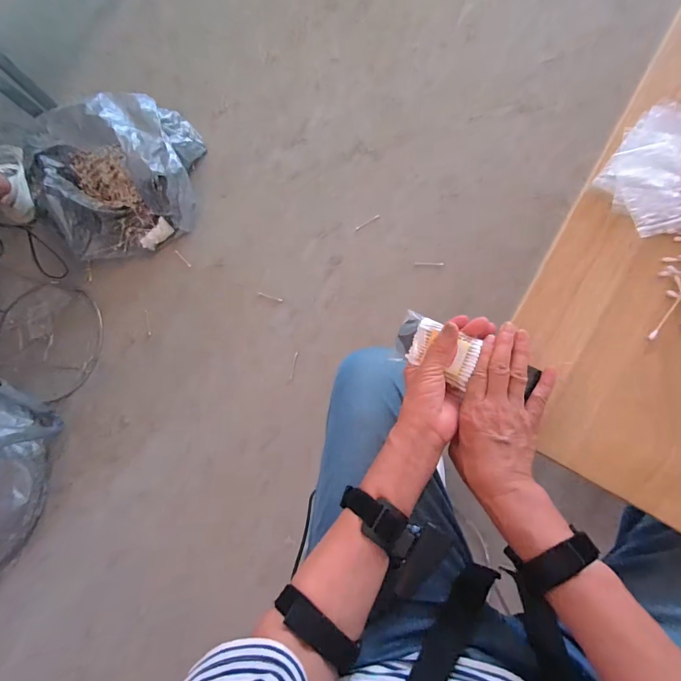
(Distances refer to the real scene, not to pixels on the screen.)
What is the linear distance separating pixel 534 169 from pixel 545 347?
727 mm

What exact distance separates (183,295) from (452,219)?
749 millimetres

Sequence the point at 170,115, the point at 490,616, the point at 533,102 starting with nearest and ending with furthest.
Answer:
the point at 490,616 < the point at 533,102 < the point at 170,115

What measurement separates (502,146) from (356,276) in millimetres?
496

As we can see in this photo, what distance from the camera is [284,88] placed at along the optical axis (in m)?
1.05

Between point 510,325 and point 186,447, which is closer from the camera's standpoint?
point 510,325

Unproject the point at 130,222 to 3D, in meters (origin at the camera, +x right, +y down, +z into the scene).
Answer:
(-0.600, -0.338, 1.057)

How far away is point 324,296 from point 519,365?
2.142ft

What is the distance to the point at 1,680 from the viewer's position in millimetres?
939

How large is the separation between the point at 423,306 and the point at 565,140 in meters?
0.54

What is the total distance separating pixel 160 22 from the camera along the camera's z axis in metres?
1.12

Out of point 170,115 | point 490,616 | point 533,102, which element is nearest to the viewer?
point 490,616

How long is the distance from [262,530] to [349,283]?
682 millimetres

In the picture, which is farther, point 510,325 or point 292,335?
point 292,335

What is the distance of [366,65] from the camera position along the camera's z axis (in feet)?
3.40

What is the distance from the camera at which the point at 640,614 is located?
257mm

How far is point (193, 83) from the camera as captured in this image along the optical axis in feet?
3.50

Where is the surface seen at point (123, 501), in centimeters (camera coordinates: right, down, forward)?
(-57.3, 42.7, 97.5)

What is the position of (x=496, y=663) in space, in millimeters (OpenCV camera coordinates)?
(135, 279, 309)

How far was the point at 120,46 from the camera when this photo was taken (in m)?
1.12

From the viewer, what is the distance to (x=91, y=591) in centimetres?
97.3

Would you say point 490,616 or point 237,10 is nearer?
point 490,616

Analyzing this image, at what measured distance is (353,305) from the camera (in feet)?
3.19
